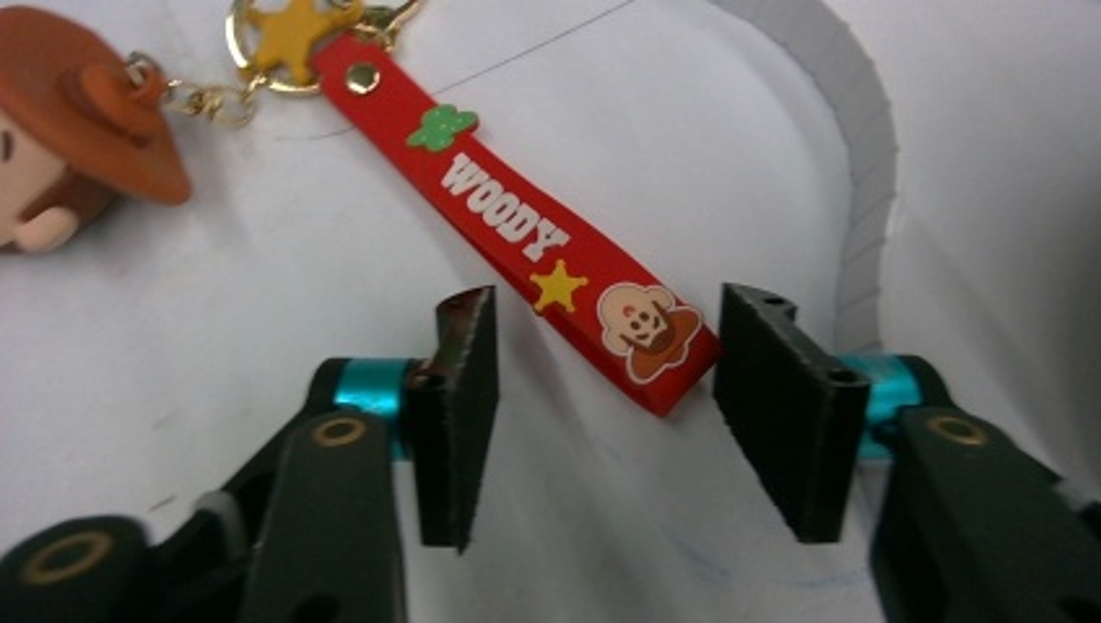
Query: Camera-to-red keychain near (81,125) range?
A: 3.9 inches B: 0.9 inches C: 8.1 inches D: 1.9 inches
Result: A: 3.9 inches
